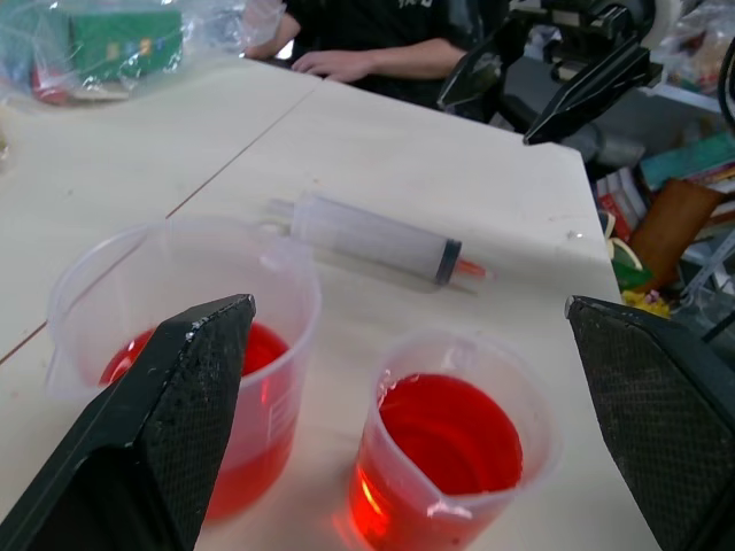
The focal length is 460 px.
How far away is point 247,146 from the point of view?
46.3 cm

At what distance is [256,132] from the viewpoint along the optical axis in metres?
0.493

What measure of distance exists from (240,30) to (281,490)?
598mm

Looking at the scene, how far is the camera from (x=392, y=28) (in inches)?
37.07

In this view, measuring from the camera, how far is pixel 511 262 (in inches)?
15.06

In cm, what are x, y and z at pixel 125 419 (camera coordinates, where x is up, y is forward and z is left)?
(-1.8, 5.8, 3.1)

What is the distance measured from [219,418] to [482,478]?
140mm

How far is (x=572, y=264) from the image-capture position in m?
0.402

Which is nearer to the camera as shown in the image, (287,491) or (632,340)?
(632,340)

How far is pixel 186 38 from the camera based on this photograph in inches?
21.46

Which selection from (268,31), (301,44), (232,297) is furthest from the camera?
(301,44)

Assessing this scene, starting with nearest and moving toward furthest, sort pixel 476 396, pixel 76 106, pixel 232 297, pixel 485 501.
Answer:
pixel 232 297 → pixel 485 501 → pixel 476 396 → pixel 76 106

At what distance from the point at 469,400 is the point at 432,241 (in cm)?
16.4

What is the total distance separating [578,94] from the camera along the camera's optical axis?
0.753 feet

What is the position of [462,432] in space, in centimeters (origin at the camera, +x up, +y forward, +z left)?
(-6.7, 19.6, -4.1)

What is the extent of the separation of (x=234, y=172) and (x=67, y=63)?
19.7cm

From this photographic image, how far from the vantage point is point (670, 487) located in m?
0.067

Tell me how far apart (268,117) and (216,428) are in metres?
0.507

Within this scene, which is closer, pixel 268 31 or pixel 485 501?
pixel 485 501

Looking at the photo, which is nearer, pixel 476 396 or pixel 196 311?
pixel 196 311

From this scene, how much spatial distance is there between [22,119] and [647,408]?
532 millimetres

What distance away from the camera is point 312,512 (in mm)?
203

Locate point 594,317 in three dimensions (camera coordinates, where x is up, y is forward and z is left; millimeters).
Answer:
(-8, 91, -45)
